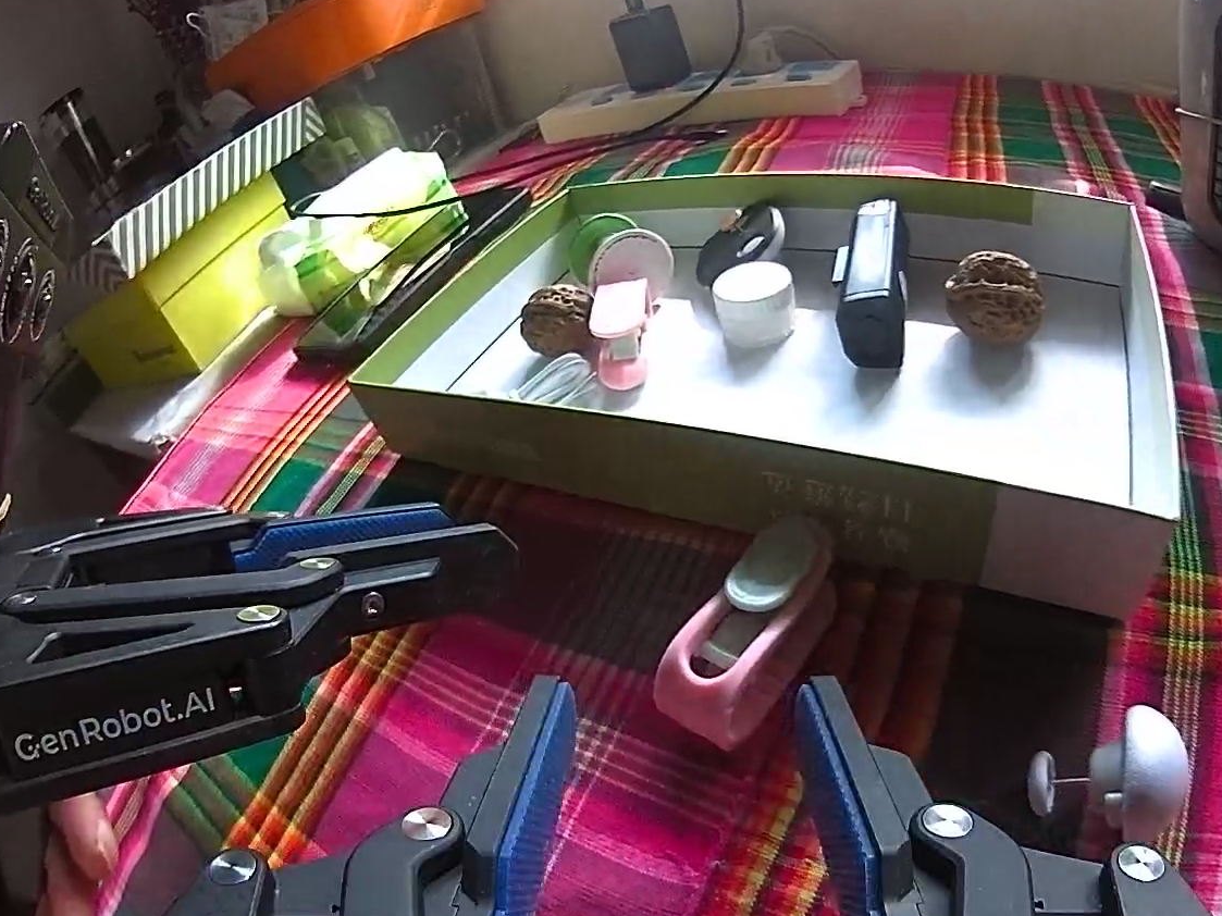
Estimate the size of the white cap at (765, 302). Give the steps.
True size ≈ 2.6 cm
Edge pixels: (716, 311), (795, 298)
Apparent size = √((795 - 716)² + (311 - 298)²) = 80 px
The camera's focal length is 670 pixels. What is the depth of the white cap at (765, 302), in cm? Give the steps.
Distance from the camera = focal length × true size / apparent size = 670 × 2.6 / 80 = 21.8 cm
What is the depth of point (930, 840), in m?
0.073
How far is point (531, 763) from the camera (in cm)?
9.2
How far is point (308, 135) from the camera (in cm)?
40.0
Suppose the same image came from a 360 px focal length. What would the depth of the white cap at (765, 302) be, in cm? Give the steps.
Distance from the camera = focal length × true size / apparent size = 360 × 2.6 / 80 = 11.7 cm
